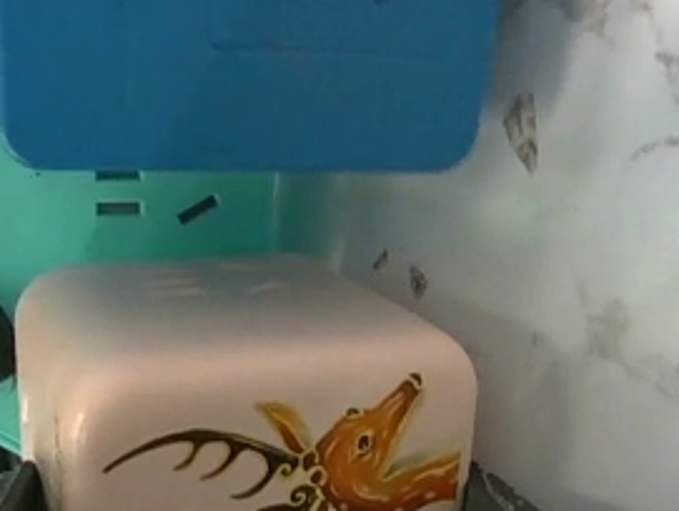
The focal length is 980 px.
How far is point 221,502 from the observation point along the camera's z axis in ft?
0.399

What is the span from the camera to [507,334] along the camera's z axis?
14.6 centimetres

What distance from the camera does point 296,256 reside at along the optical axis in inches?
6.67

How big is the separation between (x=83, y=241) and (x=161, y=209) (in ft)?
0.048

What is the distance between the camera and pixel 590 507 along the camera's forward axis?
13.2cm

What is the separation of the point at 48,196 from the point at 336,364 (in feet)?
0.218

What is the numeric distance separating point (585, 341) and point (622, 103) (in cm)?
3.1

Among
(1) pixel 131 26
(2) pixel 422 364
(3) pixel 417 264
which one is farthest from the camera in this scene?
(3) pixel 417 264

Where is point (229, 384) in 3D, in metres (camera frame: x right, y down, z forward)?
(-0.014, 0.016, 0.119)

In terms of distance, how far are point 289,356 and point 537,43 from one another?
0.055 metres

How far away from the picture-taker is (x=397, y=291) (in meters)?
0.169

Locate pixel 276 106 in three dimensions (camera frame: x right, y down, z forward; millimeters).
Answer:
(-7, -17, 113)

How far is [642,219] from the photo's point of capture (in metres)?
0.124

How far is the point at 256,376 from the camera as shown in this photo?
120 millimetres

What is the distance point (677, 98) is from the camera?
0.119 meters

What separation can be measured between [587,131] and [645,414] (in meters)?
0.037

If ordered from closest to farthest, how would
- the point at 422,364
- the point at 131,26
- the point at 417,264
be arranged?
the point at 131,26 → the point at 422,364 → the point at 417,264

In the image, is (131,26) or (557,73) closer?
(131,26)

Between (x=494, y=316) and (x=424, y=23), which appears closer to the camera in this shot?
(x=424, y=23)

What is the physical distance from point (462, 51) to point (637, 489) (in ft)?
0.193

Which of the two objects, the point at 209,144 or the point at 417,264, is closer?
the point at 209,144

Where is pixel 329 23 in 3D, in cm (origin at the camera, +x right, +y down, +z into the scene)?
(-0.1, -2.6, 11.3)

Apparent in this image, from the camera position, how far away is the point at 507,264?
145 millimetres
